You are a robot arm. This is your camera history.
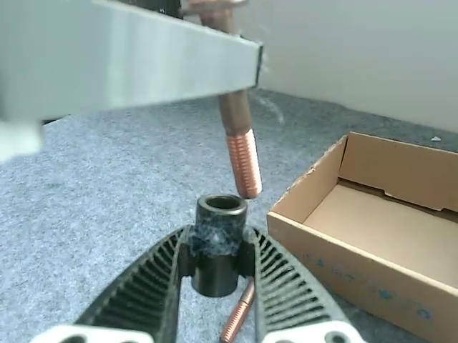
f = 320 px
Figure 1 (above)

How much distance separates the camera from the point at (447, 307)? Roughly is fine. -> The camera is 179 mm from the point at (447, 307).
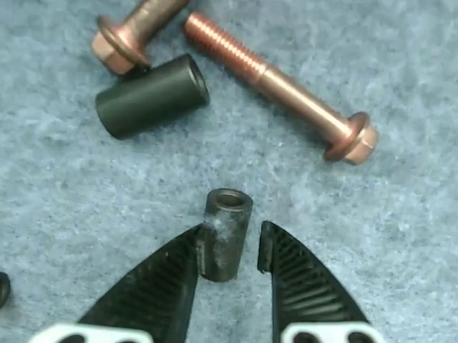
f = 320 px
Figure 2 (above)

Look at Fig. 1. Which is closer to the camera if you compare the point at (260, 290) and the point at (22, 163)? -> The closer one is the point at (260, 290).
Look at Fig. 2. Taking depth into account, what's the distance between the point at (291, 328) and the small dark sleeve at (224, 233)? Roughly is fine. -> My estimate is 39 mm.
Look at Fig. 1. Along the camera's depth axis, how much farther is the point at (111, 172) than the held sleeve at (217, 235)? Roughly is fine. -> The point at (111, 172) is farther by 314 mm.
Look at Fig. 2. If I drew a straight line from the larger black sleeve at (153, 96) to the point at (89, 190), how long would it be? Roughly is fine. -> I get 53 mm.
